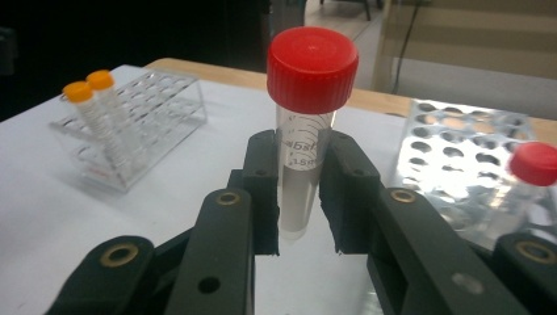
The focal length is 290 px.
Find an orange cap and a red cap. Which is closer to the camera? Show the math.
Orange cap: pixel (78, 92), depth: about 24.8 cm
Red cap: pixel (311, 58), depth: about 6.1 cm
Comparison: 6.1 < 24.8
Answer: red cap
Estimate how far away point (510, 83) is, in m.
1.84
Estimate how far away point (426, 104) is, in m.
0.29
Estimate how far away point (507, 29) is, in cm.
115.3
